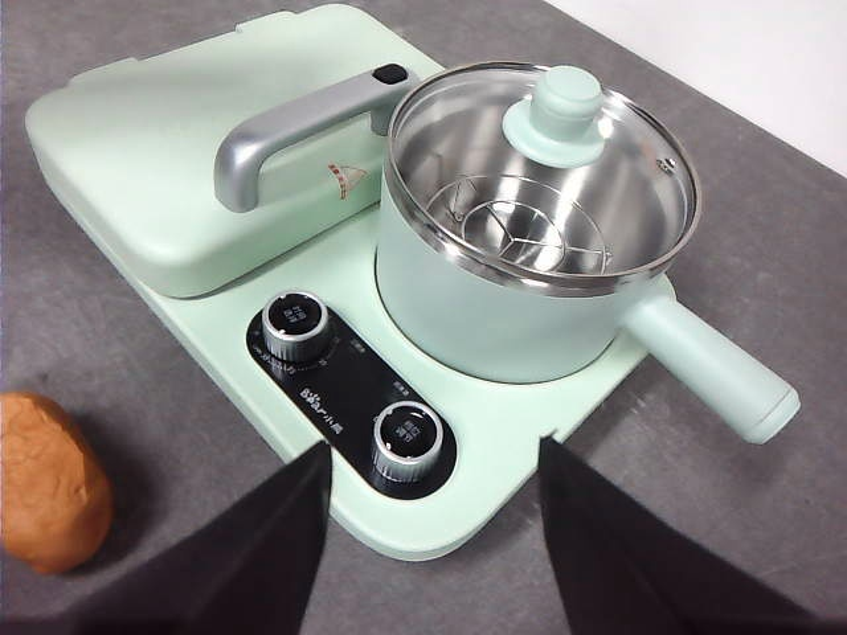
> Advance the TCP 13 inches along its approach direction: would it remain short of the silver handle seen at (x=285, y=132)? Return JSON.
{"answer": false}
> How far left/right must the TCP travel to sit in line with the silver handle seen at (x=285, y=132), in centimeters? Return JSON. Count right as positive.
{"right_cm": -7.8}
